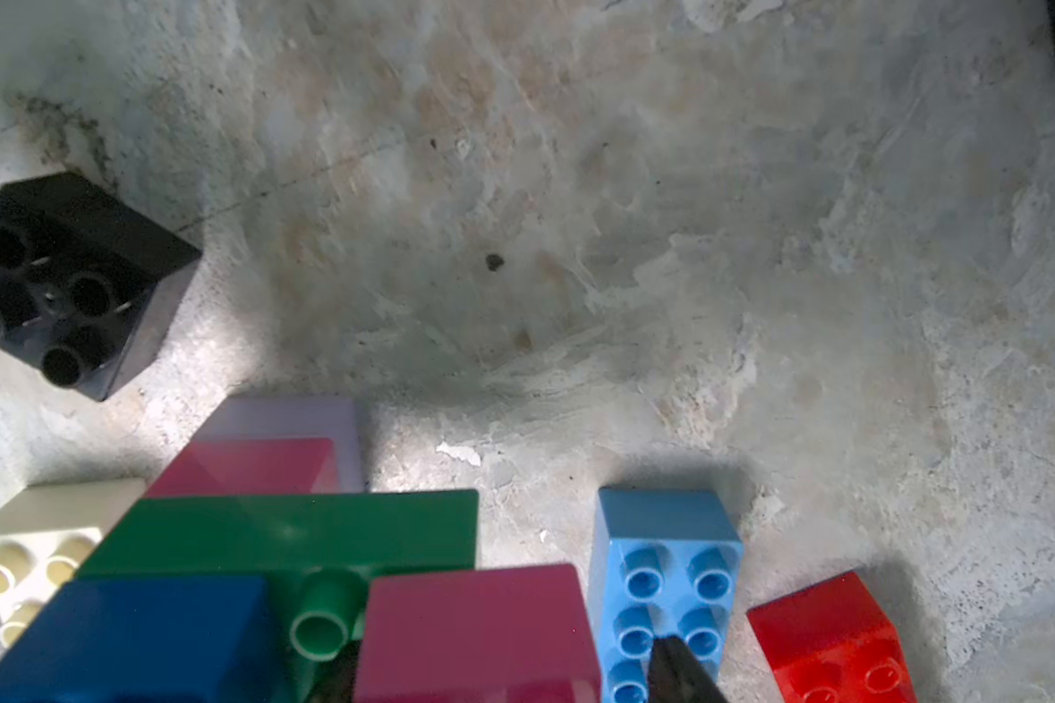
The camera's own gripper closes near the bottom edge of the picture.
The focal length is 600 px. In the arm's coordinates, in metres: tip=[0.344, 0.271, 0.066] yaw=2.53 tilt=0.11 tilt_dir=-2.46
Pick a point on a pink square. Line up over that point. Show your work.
Pink square: pixel (476, 659)
Spot straight below the gripper: (504, 669)
Gap right in the image: about -0.004 m
Gap up in the image: about 0.017 m
Image right, in the arm's axes = (cos(yaw), sin(yaw)) = (cos(2.53), sin(2.53)) = (-0.819, 0.574)
Image up, in the arm's axes = (-sin(yaw), cos(yaw)) = (-0.574, -0.819)
Move = gap right * image right + gap up * image up = -0.004 * (-0.819, 0.574) + 0.017 * (-0.574, -0.819) = (-0.006, -0.016) m
Target = tip + move = (0.344, 0.271) + (-0.006, -0.016) = (0.338, 0.255) m
Length of the move = sqrt((-0.006)^2 + (-0.016)^2) = 0.017 m
Lined up to begin with (within 0.02 m)? 0.017 < 0.02, so yes
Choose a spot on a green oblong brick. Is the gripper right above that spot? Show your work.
Green oblong brick: pixel (275, 540)
Spot straight below the gripper: (504, 669)
Gap right in the image: about -0.038 m
Gap up in the image: about 0.015 m
Image right, in the arm's axes = (cos(yaw), sin(yaw)) = (cos(2.53), sin(2.53)) = (-0.819, 0.574)
Image up, in the arm's axes = (-sin(yaw), cos(yaw)) = (-0.574, -0.819)
Move = gap right * image right + gap up * image up = -0.038 * (-0.819, 0.574) + 0.015 * (-0.574, -0.819) = (0.023, -0.034) m
Target = tip + move = (0.344, 0.271) + (0.023, -0.034) = (0.367, 0.237) m
Length of the move = sqrt(0.023^2 + (-0.034)^2) = 0.041 m
Lined up (within 0.02 m)? 0.041 >= 0.02, so no
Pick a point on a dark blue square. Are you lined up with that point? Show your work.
Dark blue square: pixel (126, 659)
Spot straight below the gripper: (504, 669)
Gap right in the image: about -0.051 m
Gap up in the image: about 0.014 m
Image right, in the arm's axes = (cos(yaw), sin(yaw)) = (cos(2.53), sin(2.53)) = (-0.819, 0.574)
Image up, in the arm's axes = (-sin(yaw), cos(yaw)) = (-0.574, -0.819)
Move = gap right * image right + gap up * image up = -0.051 * (-0.819, 0.574) + 0.014 * (-0.574, -0.819) = (0.034, -0.041) m
Target = tip + move = (0.344, 0.271) + (0.034, -0.041) = (0.378, 0.230) m
Length of the move = sqrt(0.034^2 + (-0.041)^2) = 0.053 m
Lined up (within 0.02 m)? 0.053 >= 0.02, so no
